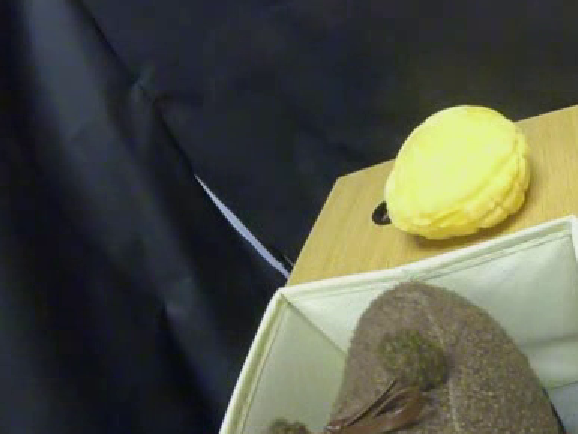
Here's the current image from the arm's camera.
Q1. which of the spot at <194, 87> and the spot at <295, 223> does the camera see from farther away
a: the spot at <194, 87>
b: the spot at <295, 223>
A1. b

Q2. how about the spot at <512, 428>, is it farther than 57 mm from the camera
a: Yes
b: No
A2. a

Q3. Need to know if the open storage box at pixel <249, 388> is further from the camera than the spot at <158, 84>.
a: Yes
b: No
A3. b

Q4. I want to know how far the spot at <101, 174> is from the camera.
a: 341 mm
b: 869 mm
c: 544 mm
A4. b

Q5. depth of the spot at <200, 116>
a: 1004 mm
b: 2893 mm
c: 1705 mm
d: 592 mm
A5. a

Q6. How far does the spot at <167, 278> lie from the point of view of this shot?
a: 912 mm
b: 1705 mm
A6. a

